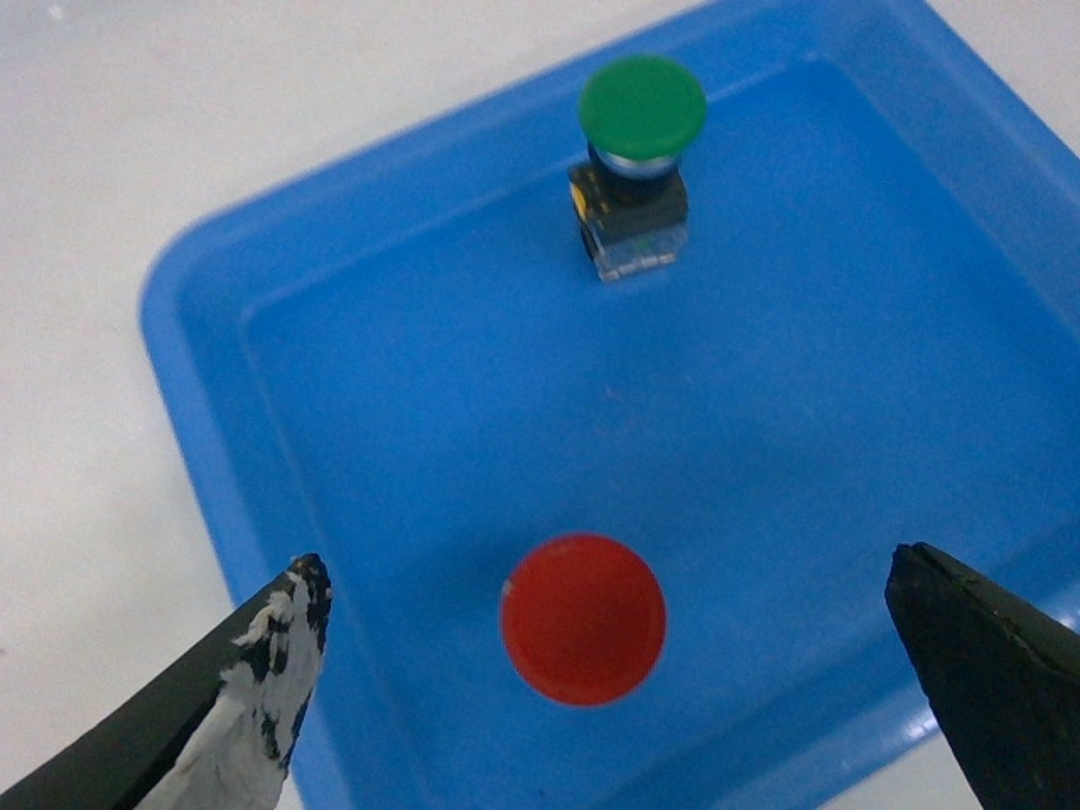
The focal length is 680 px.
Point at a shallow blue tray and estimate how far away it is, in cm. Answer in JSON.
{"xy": [422, 388], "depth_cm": 26.0}
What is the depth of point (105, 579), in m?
0.241
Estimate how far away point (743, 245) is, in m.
0.276
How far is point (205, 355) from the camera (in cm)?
24.2
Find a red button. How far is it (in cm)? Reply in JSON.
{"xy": [584, 620], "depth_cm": 15.9}
